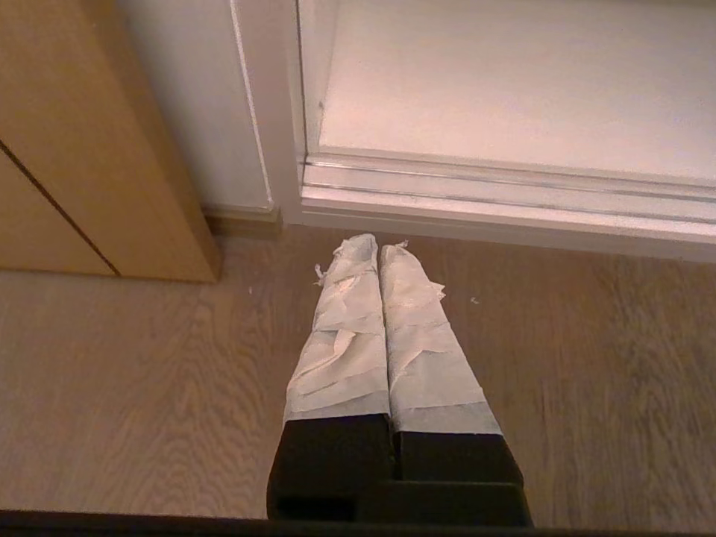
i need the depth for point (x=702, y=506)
Approximately 25.8 in.
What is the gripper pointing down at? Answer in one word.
Floor
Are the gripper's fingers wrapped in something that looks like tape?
Yes, both fingers are wrapped in pale, tape-like strips.
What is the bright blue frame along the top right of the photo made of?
The frame there isn't bright blue; it is white or pale pinkish, and its material isn't clear.
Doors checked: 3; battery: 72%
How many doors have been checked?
3 doors
